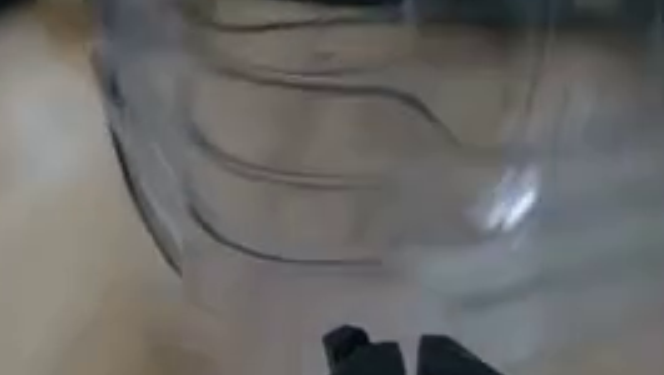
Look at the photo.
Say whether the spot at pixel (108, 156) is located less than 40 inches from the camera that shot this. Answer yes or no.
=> Yes
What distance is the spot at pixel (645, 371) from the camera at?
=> 328 millimeters
